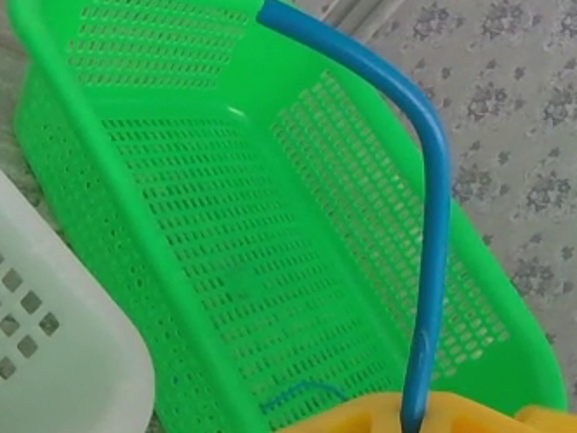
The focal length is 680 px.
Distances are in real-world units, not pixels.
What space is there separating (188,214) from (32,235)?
0.666 feet

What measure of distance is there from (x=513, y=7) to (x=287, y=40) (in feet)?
0.896

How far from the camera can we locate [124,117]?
482 mm

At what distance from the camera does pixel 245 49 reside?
0.522m

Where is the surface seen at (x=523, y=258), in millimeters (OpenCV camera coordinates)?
(234, 42, 656)

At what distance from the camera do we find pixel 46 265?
261 mm

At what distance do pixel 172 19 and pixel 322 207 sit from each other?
0.179 m

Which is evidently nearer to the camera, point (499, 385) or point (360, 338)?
point (499, 385)

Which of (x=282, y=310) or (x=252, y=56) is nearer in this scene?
(x=282, y=310)

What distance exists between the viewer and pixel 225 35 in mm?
503

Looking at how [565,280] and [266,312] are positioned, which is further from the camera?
[565,280]

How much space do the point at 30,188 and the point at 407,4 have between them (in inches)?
19.25

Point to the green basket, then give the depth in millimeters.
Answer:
(92,2), 410 millimeters

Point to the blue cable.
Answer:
(431,193)

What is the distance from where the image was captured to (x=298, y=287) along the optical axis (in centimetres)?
48.3

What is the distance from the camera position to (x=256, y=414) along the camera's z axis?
282 millimetres

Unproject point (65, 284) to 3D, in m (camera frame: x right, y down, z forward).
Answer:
(-0.078, 0.024, 0.260)

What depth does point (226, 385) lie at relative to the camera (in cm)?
28.2

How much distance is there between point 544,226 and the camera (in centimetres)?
63.9
